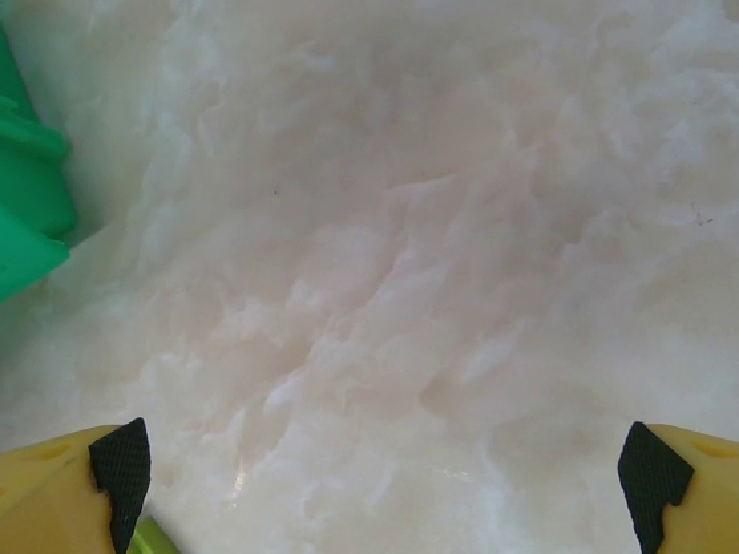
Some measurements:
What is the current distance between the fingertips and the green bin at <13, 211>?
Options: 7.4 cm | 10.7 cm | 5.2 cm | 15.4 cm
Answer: 15.4 cm
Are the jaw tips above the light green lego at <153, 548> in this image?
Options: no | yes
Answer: yes
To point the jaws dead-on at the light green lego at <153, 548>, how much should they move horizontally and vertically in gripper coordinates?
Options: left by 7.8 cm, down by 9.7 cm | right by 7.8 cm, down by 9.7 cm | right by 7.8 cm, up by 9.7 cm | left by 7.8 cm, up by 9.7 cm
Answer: left by 7.8 cm, down by 9.7 cm
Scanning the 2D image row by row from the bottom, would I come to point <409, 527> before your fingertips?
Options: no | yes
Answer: yes
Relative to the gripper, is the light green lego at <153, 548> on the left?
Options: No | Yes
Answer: Yes
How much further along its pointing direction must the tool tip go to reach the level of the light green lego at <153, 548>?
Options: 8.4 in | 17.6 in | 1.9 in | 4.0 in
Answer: 1.9 in
